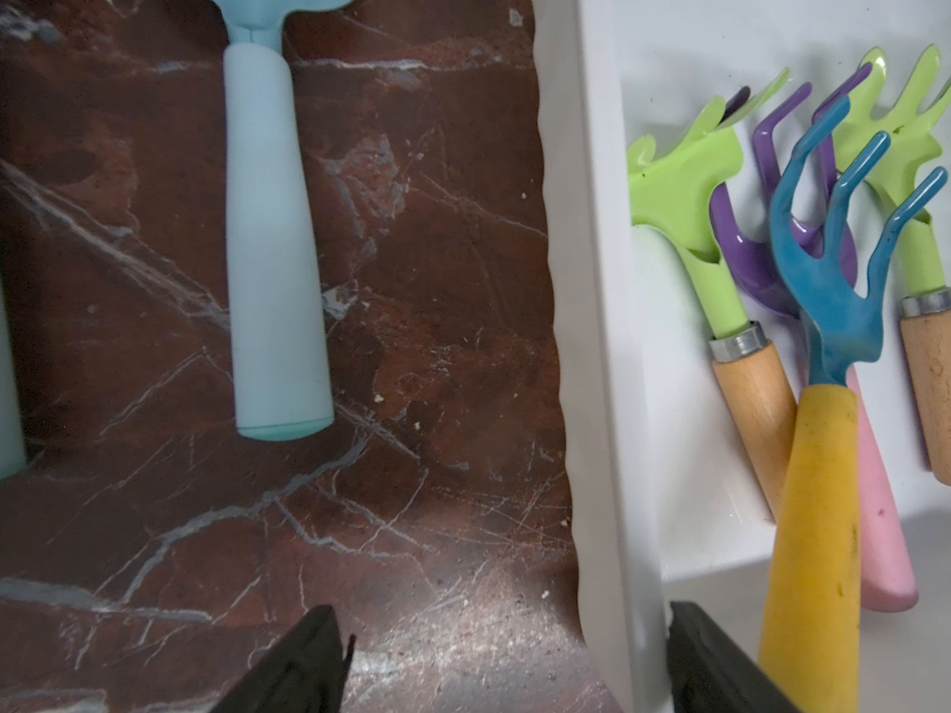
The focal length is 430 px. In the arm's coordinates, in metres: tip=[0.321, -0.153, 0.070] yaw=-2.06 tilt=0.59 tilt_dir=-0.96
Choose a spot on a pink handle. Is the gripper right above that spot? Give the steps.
Pink handle: pixel (883, 532)
Spot straight below the gripper: (454, 542)
Error right in the picture: about 0.176 m
Error up in the picture: about -0.006 m (as if seen from straight overhead; perspective puts the point's pixel above the landing spot)
Picture right, in the arm's axes = (cos(yaw), sin(yaw)) = (cos(-2.06), sin(-2.06)) = (-0.470, -0.883)
Picture up, in the arm's axes = (-sin(yaw), cos(yaw)) = (0.883, -0.470)
Move = error right * picture right + error up * picture up = 0.176 * (-0.470, -0.883) + (-0.006) * (0.883, -0.470) = (-0.088, -0.153) m
Goal = tip + move = (0.321, -0.153) + (-0.088, -0.153) = (0.233, -0.306) m
Distance to move = sqrt((-0.088)^2 + (-0.153)^2) = 0.177 m
Lined up (within 0.02 m)? 0.177 >= 0.02, so no
